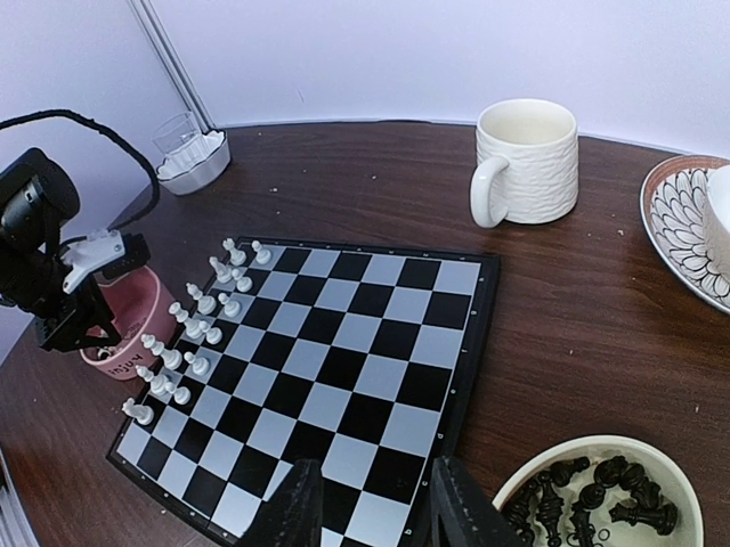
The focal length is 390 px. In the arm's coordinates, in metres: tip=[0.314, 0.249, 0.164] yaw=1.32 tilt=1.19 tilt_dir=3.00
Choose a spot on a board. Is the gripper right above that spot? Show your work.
Board: at (346, 361)
Spot straight below the gripper: (445, 526)
Offset right in the picture: about -0.059 m
Offset up in the picture: about 0.121 m
Picture right, in the arm's axes = (cos(yaw), sin(yaw)) = (cos(1.32), sin(1.32)) = (0.248, 0.969)
Picture up, in the arm's axes = (-sin(yaw), cos(yaw)) = (-0.969, 0.248)
Move = offset right * picture right + offset up * picture up = -0.059 * (0.248, 0.969) + 0.121 * (-0.969, 0.248) = (-0.132, -0.027) m
New position = tip + move = (0.314, 0.249) + (-0.132, -0.027) = (0.182, 0.222) m
Length of the move = sqrt((-0.132)^2 + (-0.027)^2) = 0.135 m
Lined up (within 0.02 m)? 0.135 >= 0.02, so no
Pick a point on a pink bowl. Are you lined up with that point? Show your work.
Pink bowl: at (138, 299)
Spot straight below the gripper: (445, 526)
Offset right in the picture: about -0.333 m
Offset up in the picture: about 0.240 m
Picture right, in the arm's axes = (cos(yaw), sin(yaw)) = (cos(1.32), sin(1.32)) = (0.248, 0.969)
Picture up, in the arm's axes = (-sin(yaw), cos(yaw)) = (-0.969, 0.248)
Move = offset right * picture right + offset up * picture up = -0.333 * (0.248, 0.969) + 0.240 * (-0.969, 0.248) = (-0.315, -0.263) m
New position = tip + move = (0.314, 0.249) + (-0.315, -0.263) = (-0.001, -0.014) m
Length of the move = sqrt((-0.315)^2 + (-0.263)^2) = 0.410 m
Lined up (within 0.02 m)? 0.410 >= 0.02, so no
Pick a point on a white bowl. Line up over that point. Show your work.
White bowl: at (601, 447)
Spot straight below the gripper: (445, 526)
Offset right in the picture: about 0.097 m
Offset up in the picture: about 0.025 m
Picture right, in the arm's axes = (cos(yaw), sin(yaw)) = (cos(1.32), sin(1.32)) = (0.248, 0.969)
Picture up, in the arm's axes = (-sin(yaw), cos(yaw)) = (-0.969, 0.248)
Move = offset right * picture right + offset up * picture up = 0.097 * (0.248, 0.969) + 0.025 * (-0.969, 0.248) = (0.000, 0.100) m
New position = tip + move = (0.314, 0.249) + (0.000, 0.100) = (0.314, 0.349) m
Length of the move = sqrt(0.000^2 + 0.100^2) = 0.100 m
Lined up to begin with (within 0.02 m)? 0.100 >= 0.02, so no
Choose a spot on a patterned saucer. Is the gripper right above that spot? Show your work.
Patterned saucer: at (673, 190)
Spot straight below the gripper: (445, 526)
Offset right in the picture: about 0.265 m
Offset up in the picture: about 0.229 m
Picture right, in the arm's axes = (cos(yaw), sin(yaw)) = (cos(1.32), sin(1.32)) = (0.248, 0.969)
Picture up, in the arm's axes = (-sin(yaw), cos(yaw)) = (-0.969, 0.248)
Move = offset right * picture right + offset up * picture up = 0.265 * (0.248, 0.969) + 0.229 * (-0.969, 0.248) = (-0.156, 0.314) m
New position = tip + move = (0.314, 0.249) + (-0.156, 0.314) = (0.158, 0.563) m
Length of the move = sqrt((-0.156)^2 + 0.314^2) = 0.351 m
Lined up (within 0.02 m)? 0.351 >= 0.02, so no
